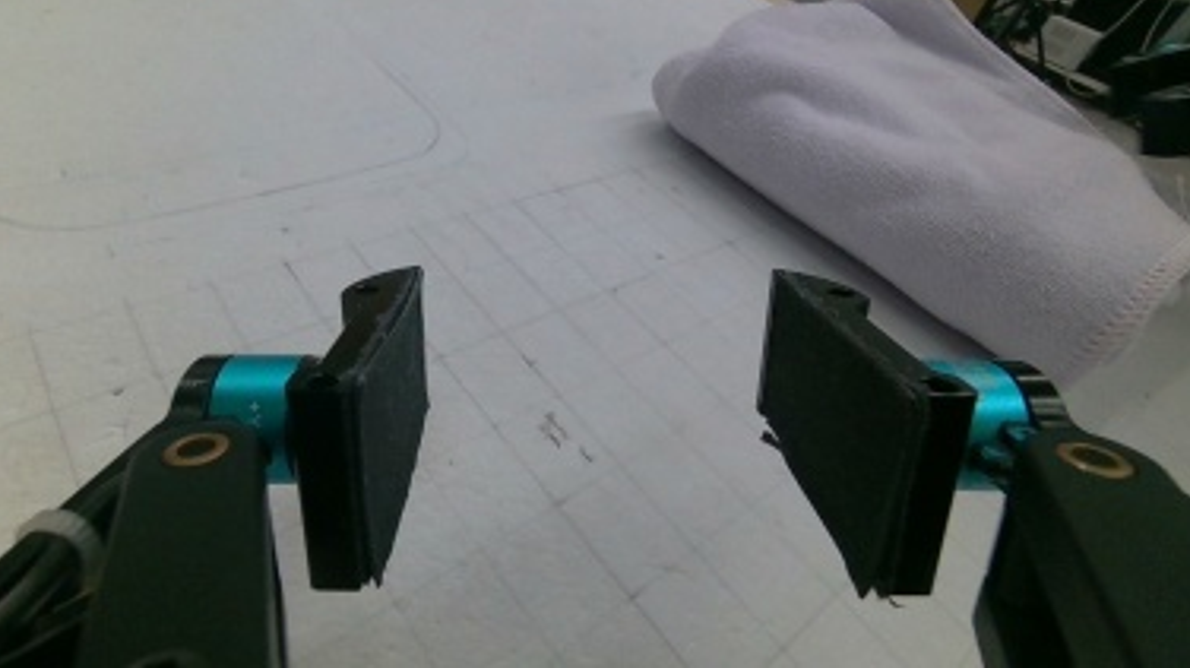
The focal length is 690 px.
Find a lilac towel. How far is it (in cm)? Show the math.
Pixel: (852, 99)
Edge pixels: (750, 17), (1150, 311)
Apparent size = sqrt((1150 - 750)^2 + (311 - 17)^2) = 496 px
True size: about 17.0 cm
Distance = focal length * true size / apparent size = 690 * 17.0 / 496 = 23.6 cm
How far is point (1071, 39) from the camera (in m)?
2.625
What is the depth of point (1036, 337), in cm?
19.6
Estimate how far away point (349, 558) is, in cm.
7.5
